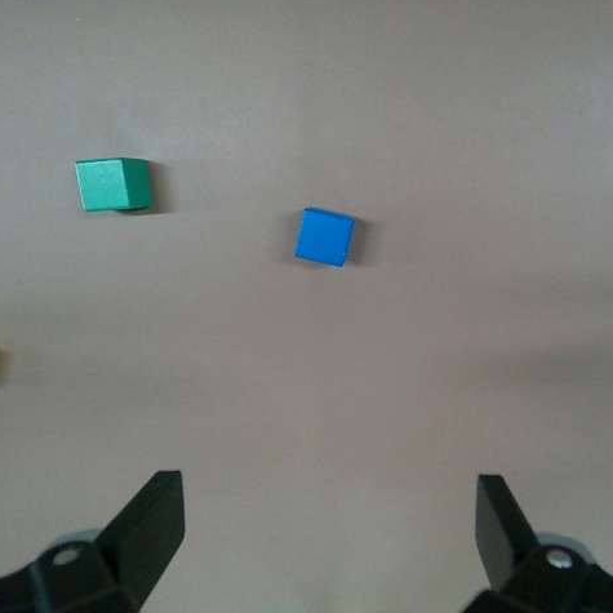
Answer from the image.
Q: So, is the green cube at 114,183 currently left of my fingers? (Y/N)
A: Y
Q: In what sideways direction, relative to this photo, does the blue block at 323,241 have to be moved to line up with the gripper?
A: right
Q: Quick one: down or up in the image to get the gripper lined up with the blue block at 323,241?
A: up
